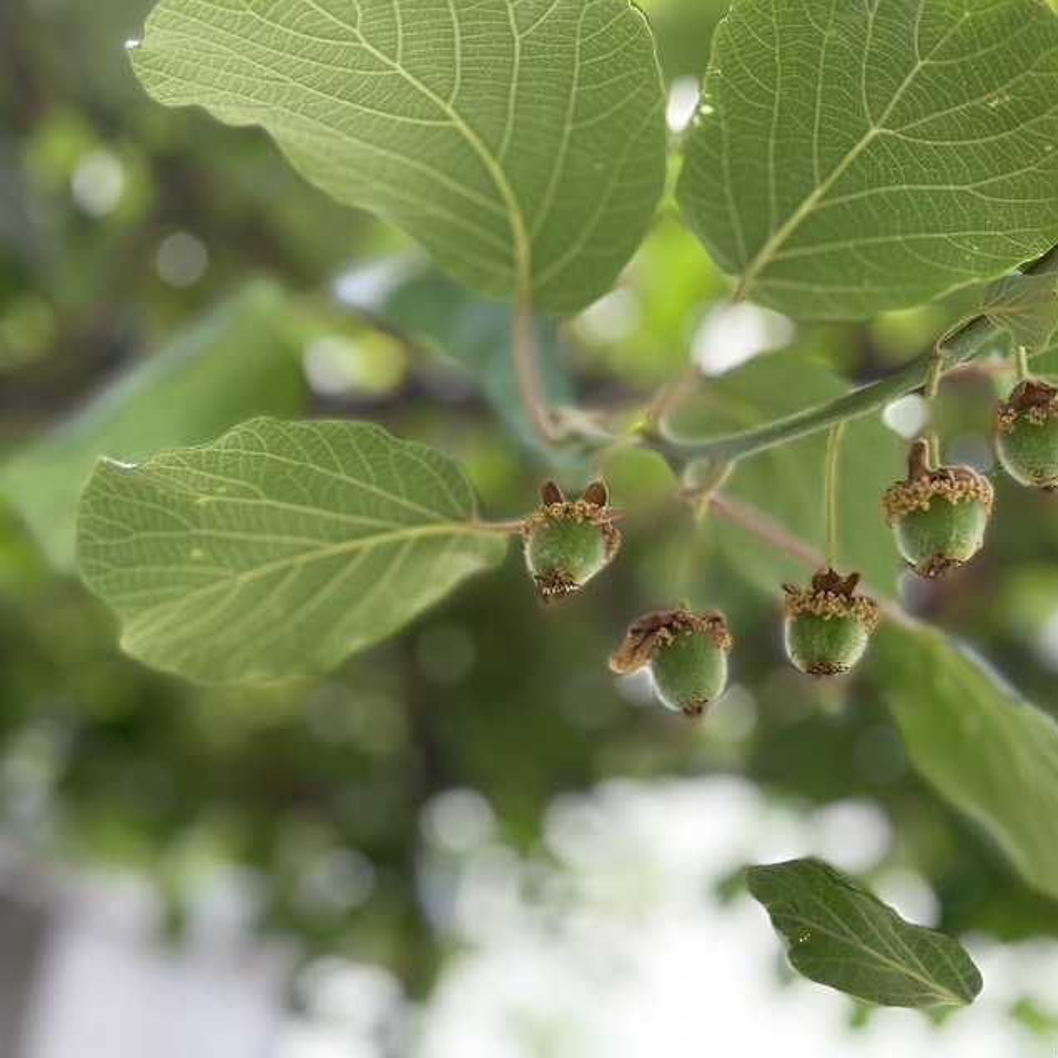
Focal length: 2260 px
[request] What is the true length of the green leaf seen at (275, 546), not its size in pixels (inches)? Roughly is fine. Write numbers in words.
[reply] Three inches.
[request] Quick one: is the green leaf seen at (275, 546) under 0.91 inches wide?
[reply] No.
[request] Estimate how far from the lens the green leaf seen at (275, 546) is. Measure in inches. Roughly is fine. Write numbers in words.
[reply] Seventeen inches.
